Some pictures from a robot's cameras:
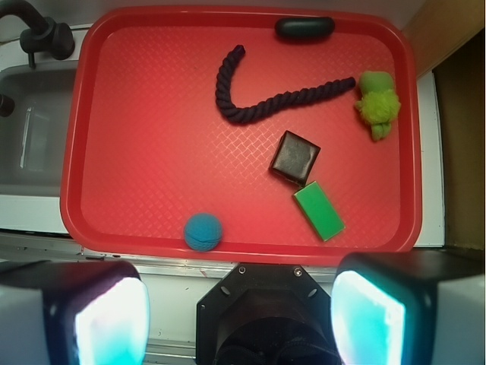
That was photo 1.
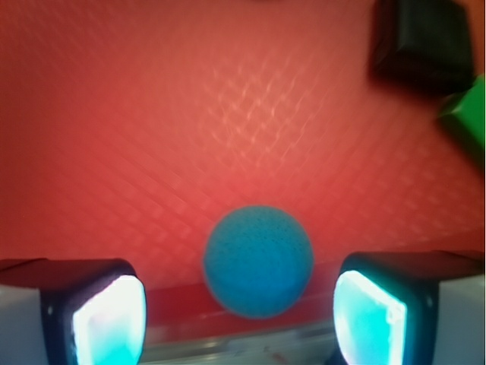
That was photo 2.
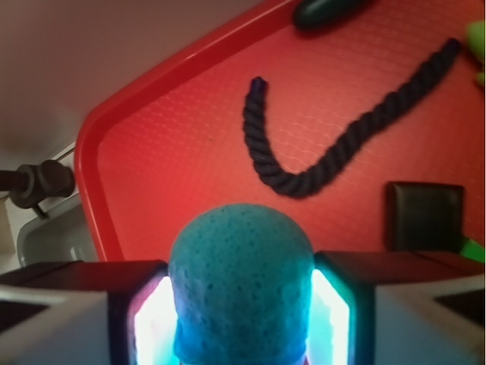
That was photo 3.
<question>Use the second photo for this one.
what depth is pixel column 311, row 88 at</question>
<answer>Around 12 cm.</answer>
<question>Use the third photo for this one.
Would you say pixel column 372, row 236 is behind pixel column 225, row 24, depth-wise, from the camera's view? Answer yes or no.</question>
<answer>No.</answer>
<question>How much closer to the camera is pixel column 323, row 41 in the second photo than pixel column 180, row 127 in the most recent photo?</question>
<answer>12 cm.</answer>
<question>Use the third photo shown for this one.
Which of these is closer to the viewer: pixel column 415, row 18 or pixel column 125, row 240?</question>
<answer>Pixel column 415, row 18.</answer>
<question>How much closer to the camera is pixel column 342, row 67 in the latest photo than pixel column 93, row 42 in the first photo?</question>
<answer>10 cm.</answer>
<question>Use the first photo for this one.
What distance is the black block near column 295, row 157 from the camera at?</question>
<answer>Around 28 cm.</answer>
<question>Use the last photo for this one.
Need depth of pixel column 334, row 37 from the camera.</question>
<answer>Around 20 cm.</answer>
